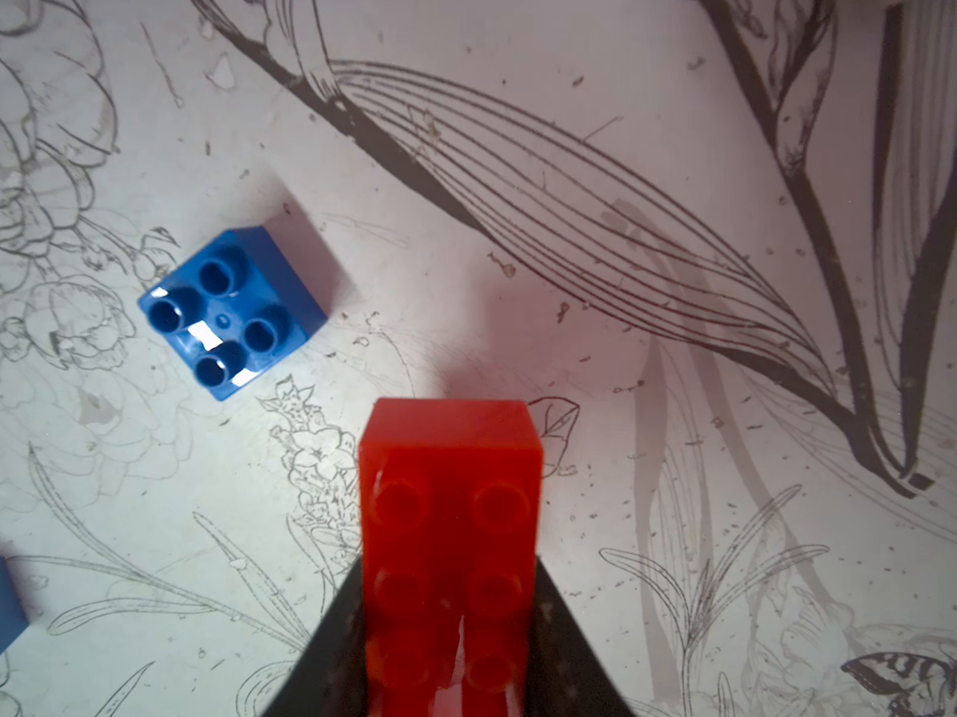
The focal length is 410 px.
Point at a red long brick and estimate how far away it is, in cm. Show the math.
Pixel: (449, 527)
Edge pixels: (362, 557), (535, 557)
Size in pixels = 535 - 362 = 173 px
Actual size ≈ 3.0 cm
Depth = focal length × actual size / size in pixels = 410 × 3.0 / 173 = 7.1 cm
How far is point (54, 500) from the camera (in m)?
0.14
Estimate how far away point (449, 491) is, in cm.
6.9
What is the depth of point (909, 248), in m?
0.12
